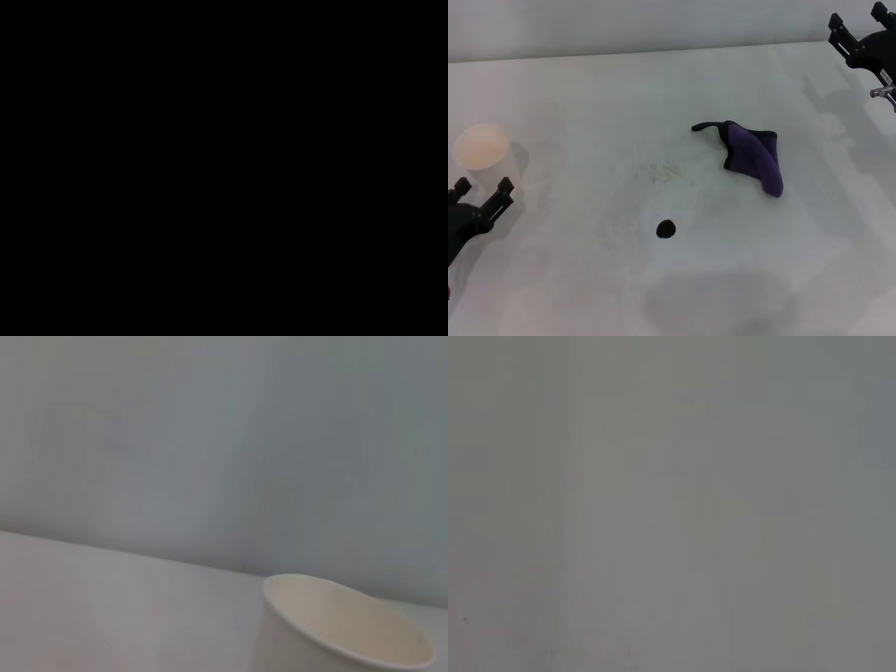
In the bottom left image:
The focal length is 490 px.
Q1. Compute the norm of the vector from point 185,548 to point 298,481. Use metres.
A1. About 0.129 m.

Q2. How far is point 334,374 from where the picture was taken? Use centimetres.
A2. About 46.1 cm.

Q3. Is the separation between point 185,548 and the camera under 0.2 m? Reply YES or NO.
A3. NO.

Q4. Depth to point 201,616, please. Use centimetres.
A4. About 37.1 cm.

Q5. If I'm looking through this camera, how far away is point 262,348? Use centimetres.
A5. About 44.0 cm.

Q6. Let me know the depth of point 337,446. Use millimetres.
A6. About 483 mm.

